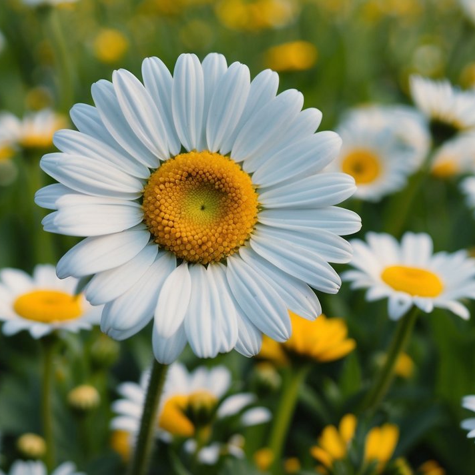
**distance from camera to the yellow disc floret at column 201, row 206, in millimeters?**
182 mm

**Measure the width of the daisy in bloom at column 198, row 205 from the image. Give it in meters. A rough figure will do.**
0.05 m

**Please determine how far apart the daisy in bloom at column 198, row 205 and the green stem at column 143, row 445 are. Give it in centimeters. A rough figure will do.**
5 cm

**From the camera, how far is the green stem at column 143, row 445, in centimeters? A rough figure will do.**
20 cm

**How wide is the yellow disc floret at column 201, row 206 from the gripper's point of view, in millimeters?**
20 mm

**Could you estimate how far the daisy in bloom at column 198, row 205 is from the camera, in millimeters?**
182 mm

